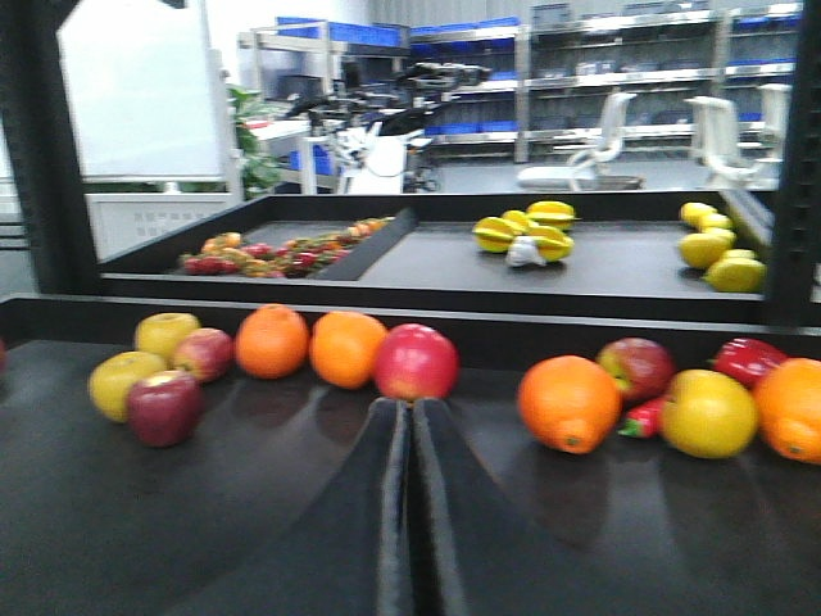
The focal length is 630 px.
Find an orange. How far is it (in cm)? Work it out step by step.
Pixel: (568, 397)
Edge pixels: (523, 380), (613, 425)
Size in pixels = sqrt((613 - 523)^2 + (425 - 380)^2) = 101 px
Physical size ≈ 9.4 cm
Depth = focal length * physical size / size in pixels = 630 * 9.4 / 101 = 58.6 cm
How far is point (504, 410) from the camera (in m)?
0.72
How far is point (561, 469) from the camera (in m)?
0.60
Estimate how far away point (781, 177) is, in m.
0.68
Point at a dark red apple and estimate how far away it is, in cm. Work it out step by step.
Pixel: (417, 359)
Edge pixels: (377, 355), (457, 371)
Size in pixels = sqrt((457 - 377)^2 + (371 - 355)^2) = 82 px
Physical size ≈ 9.1 cm
Depth = focal length * physical size / size in pixels = 630 * 9.1 / 82 = 69.9 cm
